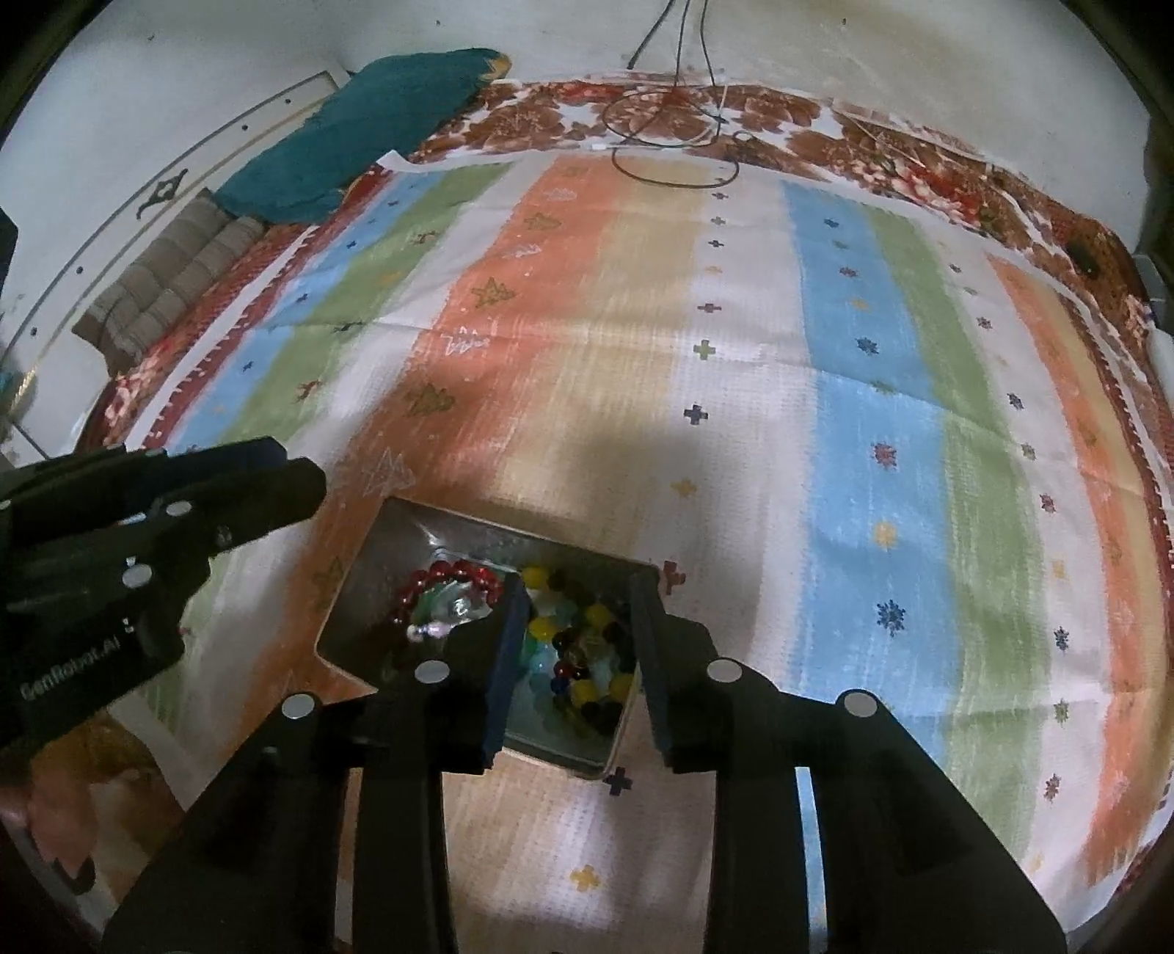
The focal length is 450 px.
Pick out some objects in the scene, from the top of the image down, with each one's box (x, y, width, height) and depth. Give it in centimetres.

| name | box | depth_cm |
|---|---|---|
| metal tray | [316, 498, 341, 280] | 22.3 |
| red bead bracelet | [391, 559, 112, 67] | 24.0 |

